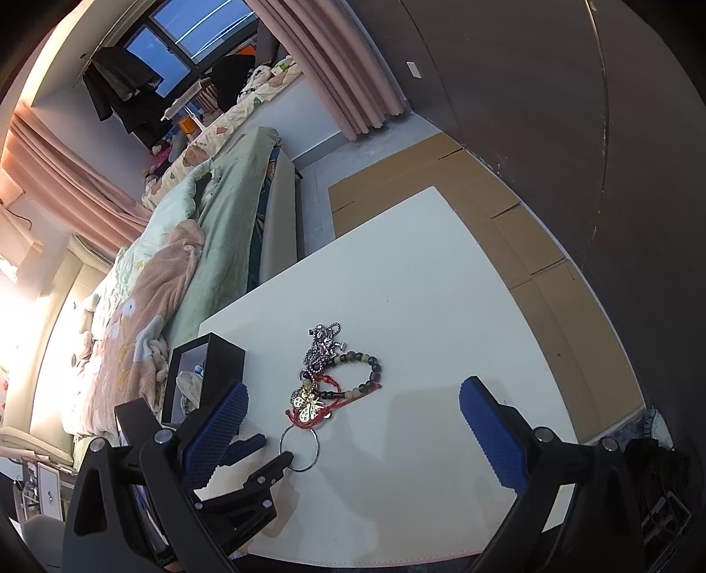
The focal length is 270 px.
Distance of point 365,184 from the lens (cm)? 121.2 centimetres
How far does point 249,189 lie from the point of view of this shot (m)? 0.861 metres
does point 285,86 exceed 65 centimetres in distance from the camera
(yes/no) yes
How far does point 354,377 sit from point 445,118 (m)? 1.243 metres
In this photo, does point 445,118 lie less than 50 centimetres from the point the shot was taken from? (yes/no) no
